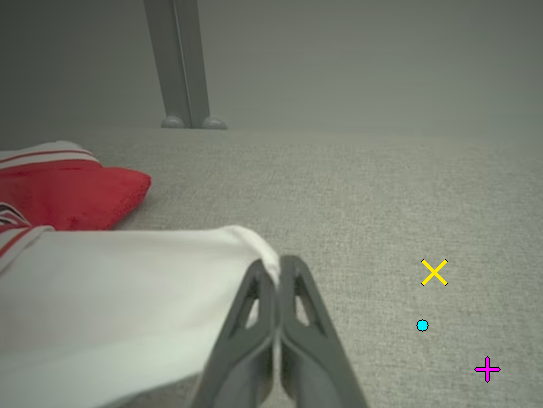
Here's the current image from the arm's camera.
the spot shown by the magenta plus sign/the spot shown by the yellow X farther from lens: the spot shown by the yellow X
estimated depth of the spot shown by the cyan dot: 0.193 metres
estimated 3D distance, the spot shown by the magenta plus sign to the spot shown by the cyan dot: 0.030 metres
